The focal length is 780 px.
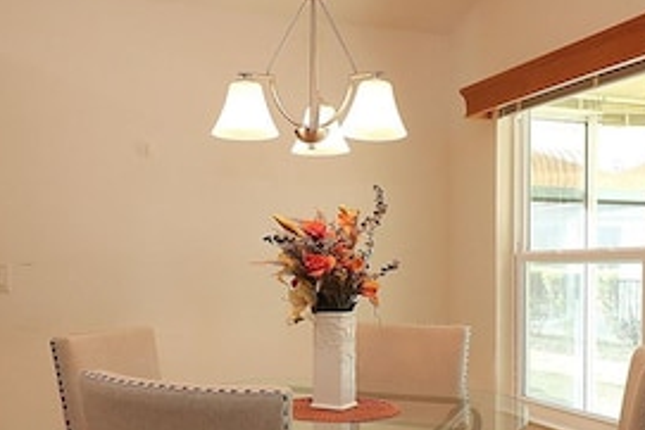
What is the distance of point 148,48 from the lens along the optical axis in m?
3.72

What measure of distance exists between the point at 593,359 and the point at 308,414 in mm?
1713

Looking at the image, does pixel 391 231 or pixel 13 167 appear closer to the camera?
pixel 13 167

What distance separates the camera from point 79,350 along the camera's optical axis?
231 centimetres

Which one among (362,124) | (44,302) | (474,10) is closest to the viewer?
(362,124)

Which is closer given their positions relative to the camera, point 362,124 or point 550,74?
point 362,124

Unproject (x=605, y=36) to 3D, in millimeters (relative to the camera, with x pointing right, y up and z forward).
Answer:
(1053, 647, 3064)

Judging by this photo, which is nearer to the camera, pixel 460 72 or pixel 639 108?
pixel 639 108

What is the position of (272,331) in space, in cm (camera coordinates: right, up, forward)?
(-25, -59, 381)

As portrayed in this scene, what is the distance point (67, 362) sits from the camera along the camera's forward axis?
2265 mm

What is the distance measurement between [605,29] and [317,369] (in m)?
1.79

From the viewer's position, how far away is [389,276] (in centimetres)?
410

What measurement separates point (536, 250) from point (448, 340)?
3.46 ft

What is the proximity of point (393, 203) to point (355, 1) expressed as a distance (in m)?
1.00

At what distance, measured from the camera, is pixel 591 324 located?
11.1 ft

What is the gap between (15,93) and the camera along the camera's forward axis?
348 centimetres

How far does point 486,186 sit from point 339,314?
187 cm

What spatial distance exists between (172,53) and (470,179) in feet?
5.22

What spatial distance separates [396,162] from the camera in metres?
4.14

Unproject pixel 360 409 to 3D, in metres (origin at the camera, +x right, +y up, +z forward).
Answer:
(0.11, -0.59, 2.27)

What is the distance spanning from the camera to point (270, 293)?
3815 millimetres

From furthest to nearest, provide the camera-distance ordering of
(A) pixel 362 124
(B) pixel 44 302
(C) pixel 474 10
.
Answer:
(C) pixel 474 10 → (B) pixel 44 302 → (A) pixel 362 124

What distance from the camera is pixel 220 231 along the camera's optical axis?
3.75 m
